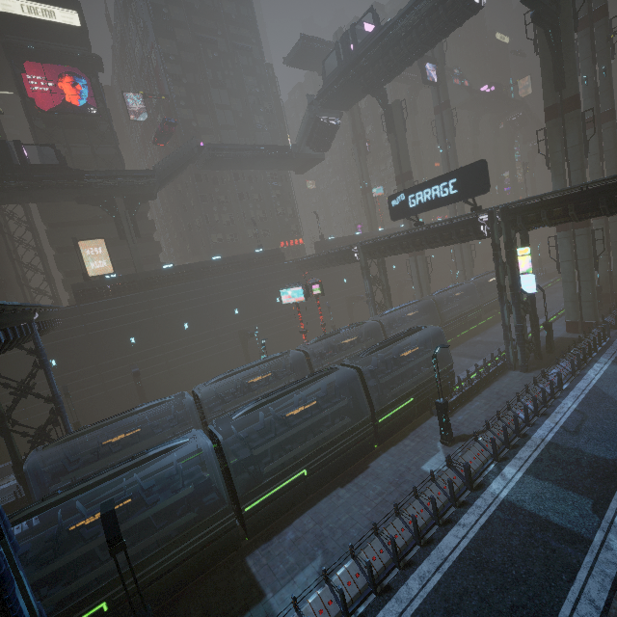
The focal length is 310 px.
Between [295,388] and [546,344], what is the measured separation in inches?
853

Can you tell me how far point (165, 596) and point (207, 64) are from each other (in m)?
59.4

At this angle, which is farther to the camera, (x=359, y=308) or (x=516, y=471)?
(x=359, y=308)

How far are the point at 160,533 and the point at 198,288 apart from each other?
27.7 m

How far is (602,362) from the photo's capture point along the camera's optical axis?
854 inches

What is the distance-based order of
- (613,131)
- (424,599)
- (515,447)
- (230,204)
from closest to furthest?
(424,599)
(515,447)
(613,131)
(230,204)

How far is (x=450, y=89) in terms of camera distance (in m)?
65.8

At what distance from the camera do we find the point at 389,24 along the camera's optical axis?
1078 inches

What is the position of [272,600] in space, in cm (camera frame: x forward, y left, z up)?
(1077, 126, -1018)

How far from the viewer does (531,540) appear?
10859mm

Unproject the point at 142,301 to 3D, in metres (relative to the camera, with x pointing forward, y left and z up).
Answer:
(32.72, 17.64, 0.77)

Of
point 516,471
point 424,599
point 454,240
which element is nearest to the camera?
point 424,599

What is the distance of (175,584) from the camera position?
1170 centimetres

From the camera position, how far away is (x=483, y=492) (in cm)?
1326

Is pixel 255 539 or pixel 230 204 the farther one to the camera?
pixel 230 204

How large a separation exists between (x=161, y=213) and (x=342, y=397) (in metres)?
56.1

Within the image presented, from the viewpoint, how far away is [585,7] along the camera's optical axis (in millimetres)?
29078

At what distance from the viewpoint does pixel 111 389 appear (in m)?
31.0

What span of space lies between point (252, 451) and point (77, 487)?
643 cm

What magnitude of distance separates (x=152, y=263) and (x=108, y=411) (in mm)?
21233

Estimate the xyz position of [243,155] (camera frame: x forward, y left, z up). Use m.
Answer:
(39.88, 8.41, 19.75)

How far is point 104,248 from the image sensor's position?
3969cm

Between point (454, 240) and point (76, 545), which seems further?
point (454, 240)
